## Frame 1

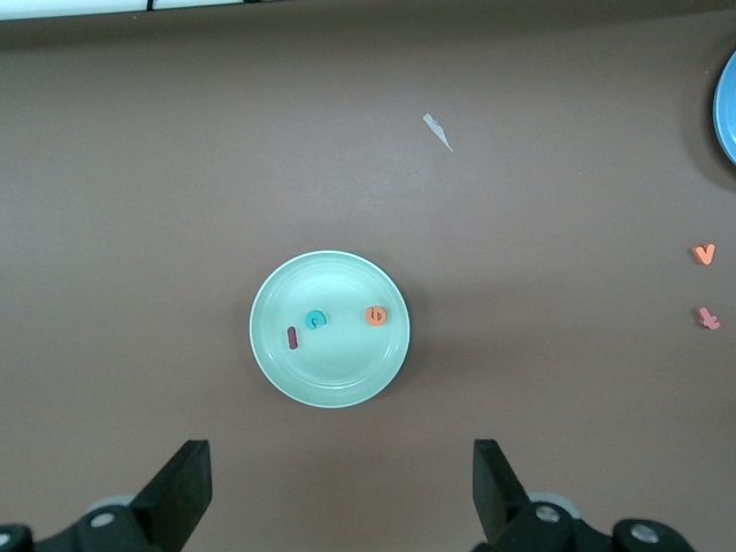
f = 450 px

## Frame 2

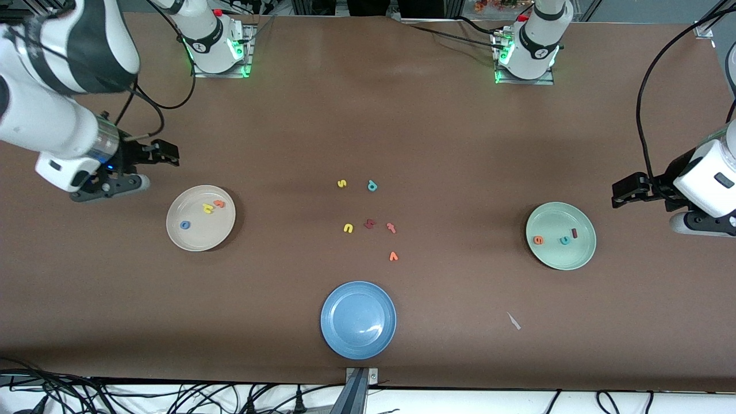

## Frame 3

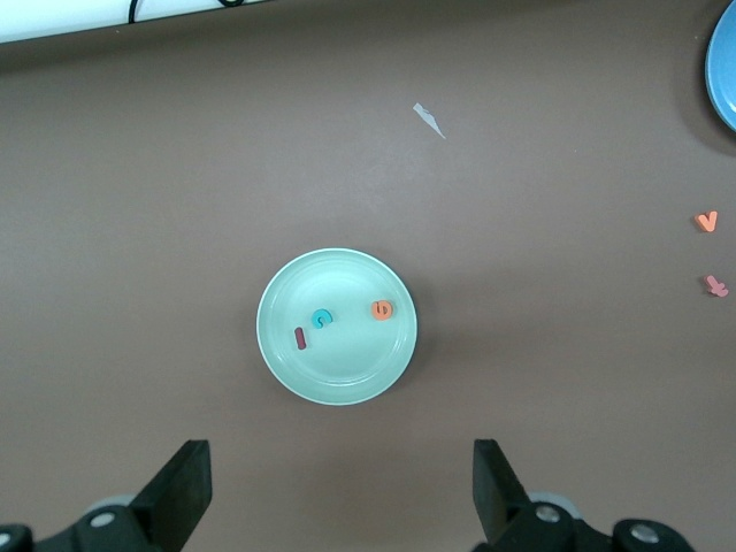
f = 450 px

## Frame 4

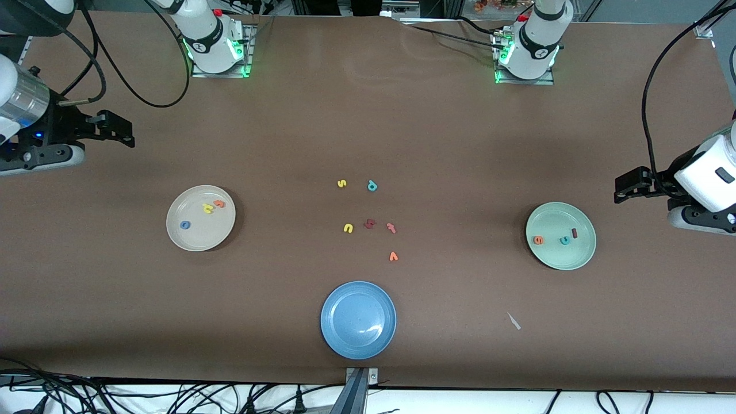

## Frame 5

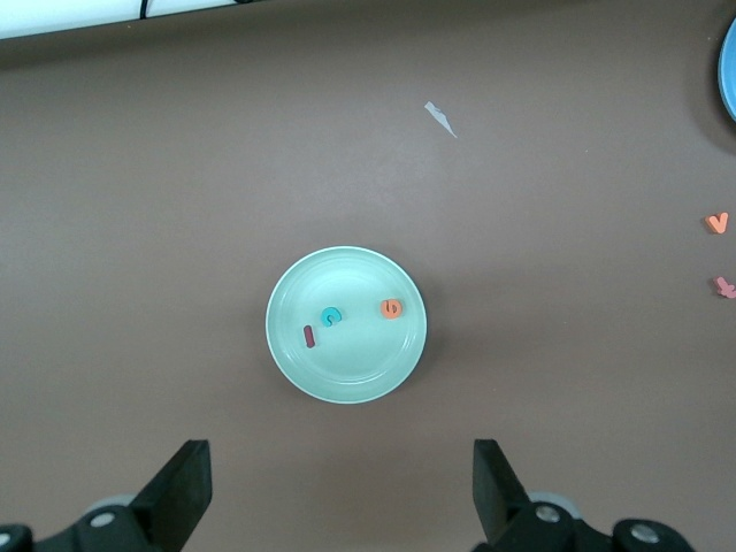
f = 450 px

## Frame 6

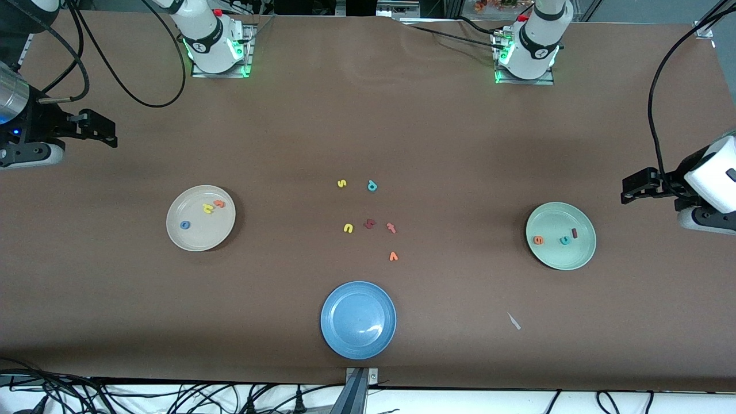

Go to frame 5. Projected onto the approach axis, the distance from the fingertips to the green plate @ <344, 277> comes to 402 mm.
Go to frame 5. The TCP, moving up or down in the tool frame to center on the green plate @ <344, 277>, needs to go 31 mm up.
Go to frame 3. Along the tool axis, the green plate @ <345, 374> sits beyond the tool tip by 405 mm.
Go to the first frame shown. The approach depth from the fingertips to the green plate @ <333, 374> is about 405 mm.
